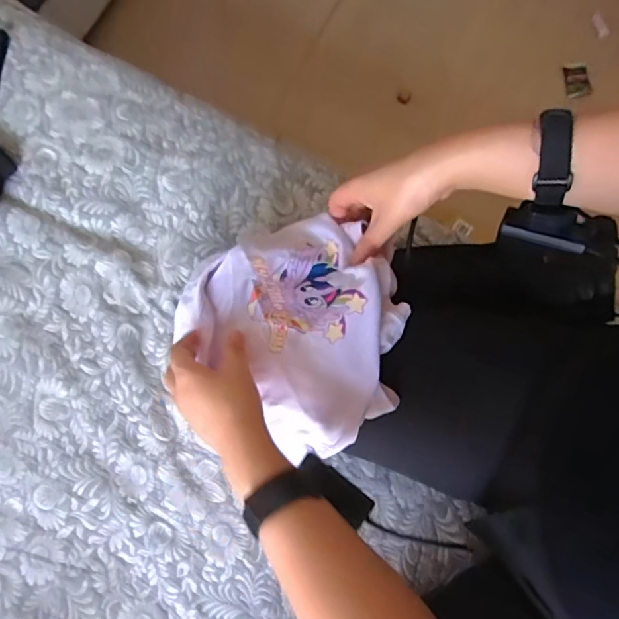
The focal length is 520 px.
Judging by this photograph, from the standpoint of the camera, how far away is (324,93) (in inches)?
61.48

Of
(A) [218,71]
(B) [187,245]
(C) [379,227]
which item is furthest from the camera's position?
(A) [218,71]

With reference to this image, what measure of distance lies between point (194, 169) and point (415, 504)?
468mm

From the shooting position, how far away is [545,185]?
417 mm

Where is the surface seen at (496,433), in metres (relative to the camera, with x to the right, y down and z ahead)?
(0.179, 0.121, 0.482)

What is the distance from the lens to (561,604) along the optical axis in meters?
0.380

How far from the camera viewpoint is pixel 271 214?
64.1 cm

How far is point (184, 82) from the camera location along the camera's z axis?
1.532 meters

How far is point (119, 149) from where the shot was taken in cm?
65.9

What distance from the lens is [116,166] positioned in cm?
65.2

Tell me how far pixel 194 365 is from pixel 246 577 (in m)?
0.251

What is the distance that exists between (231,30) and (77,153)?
95.1 cm

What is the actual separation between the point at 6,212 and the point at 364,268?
0.447 meters

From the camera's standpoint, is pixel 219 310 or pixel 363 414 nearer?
pixel 363 414

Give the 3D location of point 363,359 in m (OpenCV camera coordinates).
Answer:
(0.047, 0.047, 0.447)

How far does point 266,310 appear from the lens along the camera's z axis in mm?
481

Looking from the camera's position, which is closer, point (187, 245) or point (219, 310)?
point (219, 310)

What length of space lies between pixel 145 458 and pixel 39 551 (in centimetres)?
15.1

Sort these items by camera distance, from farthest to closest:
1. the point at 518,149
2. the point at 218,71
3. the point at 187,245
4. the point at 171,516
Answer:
the point at 218,71, the point at 187,245, the point at 171,516, the point at 518,149

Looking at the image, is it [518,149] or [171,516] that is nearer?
[518,149]

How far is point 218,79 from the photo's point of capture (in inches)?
60.33

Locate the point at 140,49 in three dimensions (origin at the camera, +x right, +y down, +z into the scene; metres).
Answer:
(-0.435, -0.645, 1.449)

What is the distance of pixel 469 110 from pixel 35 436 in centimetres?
132.3
